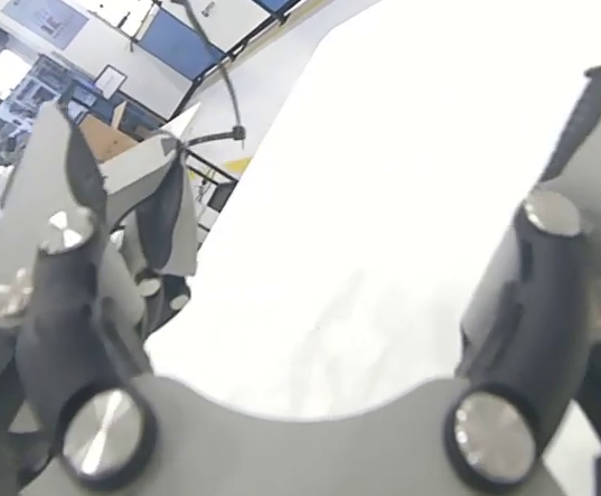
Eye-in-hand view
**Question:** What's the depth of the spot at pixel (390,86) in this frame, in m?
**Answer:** 0.449 metres

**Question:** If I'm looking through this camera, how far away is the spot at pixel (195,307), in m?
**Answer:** 0.592 metres

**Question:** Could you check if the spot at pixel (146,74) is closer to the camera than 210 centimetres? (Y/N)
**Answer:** N

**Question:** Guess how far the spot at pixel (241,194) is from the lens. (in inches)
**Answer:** 25.8 inches

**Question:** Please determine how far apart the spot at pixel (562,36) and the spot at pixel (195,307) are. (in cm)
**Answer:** 45.1 centimetres

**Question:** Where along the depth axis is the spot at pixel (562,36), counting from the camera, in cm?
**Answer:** 28.5 centimetres

